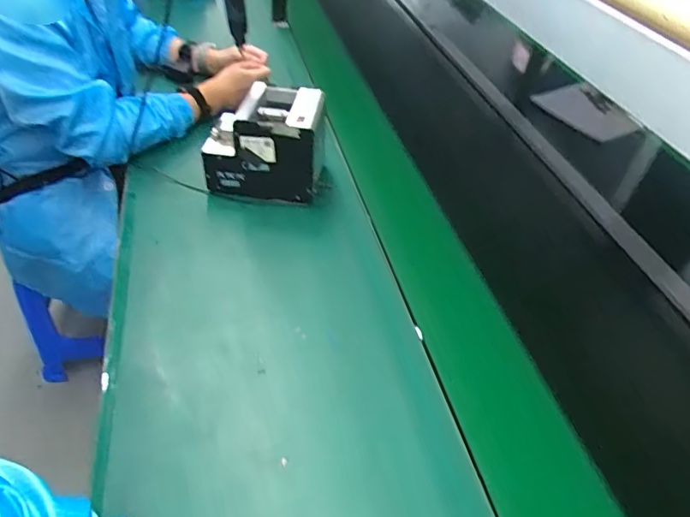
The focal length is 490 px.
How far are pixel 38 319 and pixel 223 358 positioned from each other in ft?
3.05

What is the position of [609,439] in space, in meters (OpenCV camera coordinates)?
(0.627, 0.429, 1.164)

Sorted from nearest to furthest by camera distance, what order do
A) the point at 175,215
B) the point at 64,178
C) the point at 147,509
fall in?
the point at 147,509, the point at 175,215, the point at 64,178

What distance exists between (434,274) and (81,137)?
1.12 m

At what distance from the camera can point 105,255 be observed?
3.376 feet

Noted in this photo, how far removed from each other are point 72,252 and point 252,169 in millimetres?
479

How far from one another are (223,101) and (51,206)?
1.335ft

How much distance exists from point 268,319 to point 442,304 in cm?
106.7

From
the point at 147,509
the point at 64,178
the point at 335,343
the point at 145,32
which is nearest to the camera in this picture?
the point at 147,509

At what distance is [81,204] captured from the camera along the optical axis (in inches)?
38.99

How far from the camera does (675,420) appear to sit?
1.07m

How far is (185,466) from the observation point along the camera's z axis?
512mm

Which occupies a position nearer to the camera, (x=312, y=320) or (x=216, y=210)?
(x=312, y=320)

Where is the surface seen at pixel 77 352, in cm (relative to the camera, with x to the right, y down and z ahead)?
(-75.8, 26.5, 139.2)

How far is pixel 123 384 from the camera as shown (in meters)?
0.59

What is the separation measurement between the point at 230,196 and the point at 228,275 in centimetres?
18.4

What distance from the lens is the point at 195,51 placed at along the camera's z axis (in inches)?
42.88

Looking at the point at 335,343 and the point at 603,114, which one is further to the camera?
the point at 603,114

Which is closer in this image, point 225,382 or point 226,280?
point 225,382

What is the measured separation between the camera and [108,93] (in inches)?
32.53

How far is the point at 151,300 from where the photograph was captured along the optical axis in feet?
2.29

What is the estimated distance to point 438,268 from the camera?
1651mm

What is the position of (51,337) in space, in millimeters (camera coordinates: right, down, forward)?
(-798, 216, 1337)
